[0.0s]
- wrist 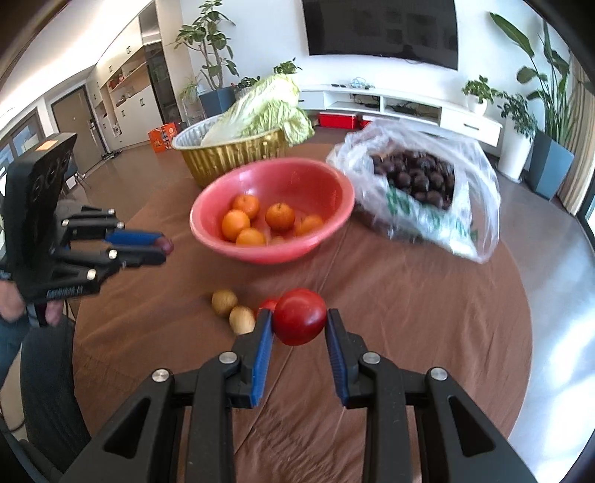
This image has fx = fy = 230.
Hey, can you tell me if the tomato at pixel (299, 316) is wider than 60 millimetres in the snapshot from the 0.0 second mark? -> no
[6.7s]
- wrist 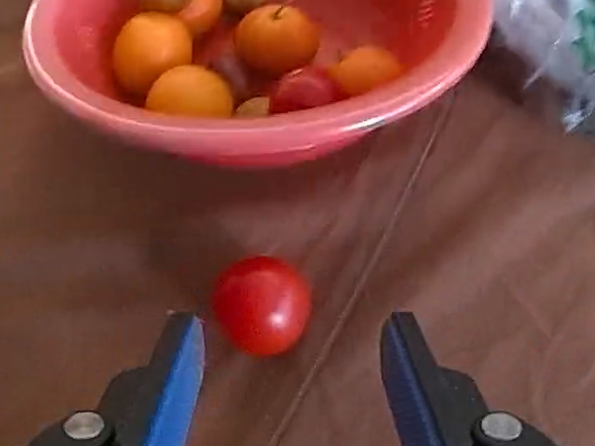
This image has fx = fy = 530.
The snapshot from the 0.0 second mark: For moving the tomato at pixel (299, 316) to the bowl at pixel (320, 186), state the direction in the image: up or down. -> up
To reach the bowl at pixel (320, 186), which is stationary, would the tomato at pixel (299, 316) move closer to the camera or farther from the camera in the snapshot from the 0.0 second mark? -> farther
